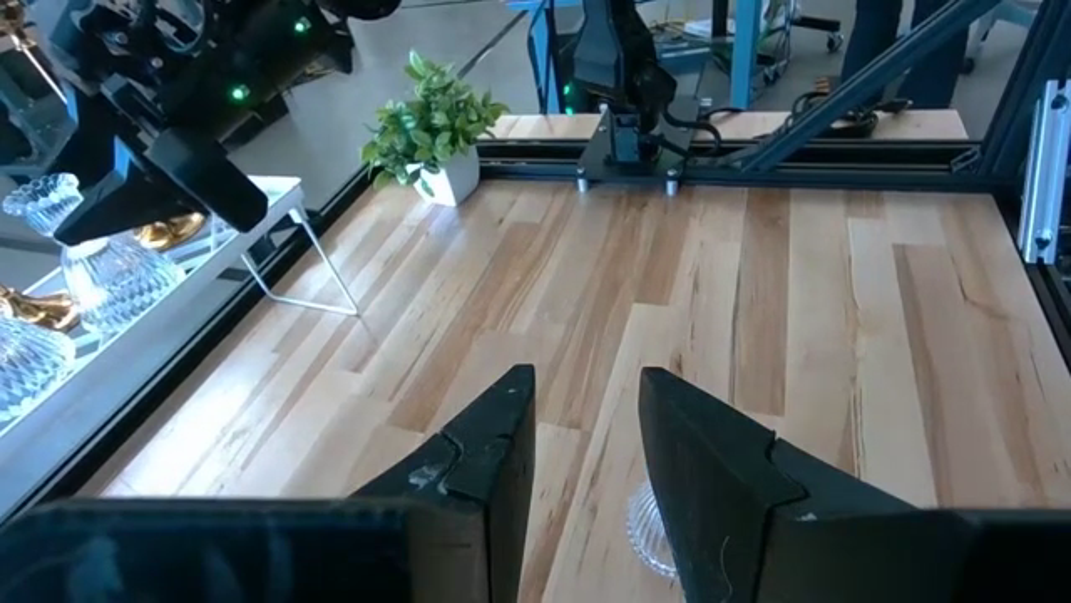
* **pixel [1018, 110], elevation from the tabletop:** 85 millimeters
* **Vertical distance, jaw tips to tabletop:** 268 millimeters
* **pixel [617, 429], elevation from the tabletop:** 0 millimeters
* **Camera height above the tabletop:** 358 millimeters
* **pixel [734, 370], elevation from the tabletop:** 0 millimeters
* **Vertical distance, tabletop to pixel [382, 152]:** 90 millimeters
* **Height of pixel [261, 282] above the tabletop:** 20 millimeters
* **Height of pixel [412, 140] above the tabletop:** 106 millimeters
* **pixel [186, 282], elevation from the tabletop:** 153 millimeters
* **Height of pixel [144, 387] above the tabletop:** 18 millimeters
